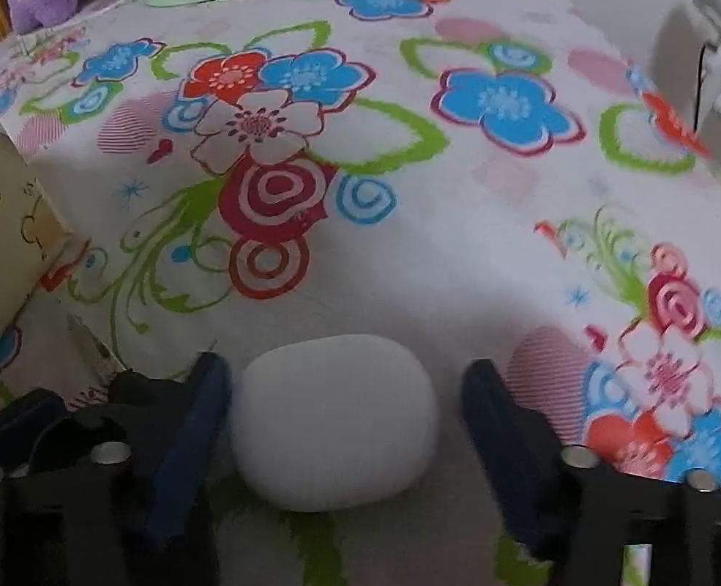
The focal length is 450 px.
Q: Where along the depth axis is the spot at (244, 544), counting from the camera?
A: 0.105 m.
Q: Between the spot at (63, 342) and the white case near (335, 428), how far is it?
A: 0.112 m.
Q: How big is the depth gap between the spot at (375, 75) and the spot at (460, 360)?
A: 0.098 m.
Q: What's the camera's distance to the white case near (335, 428)?
A: 0.101 m.
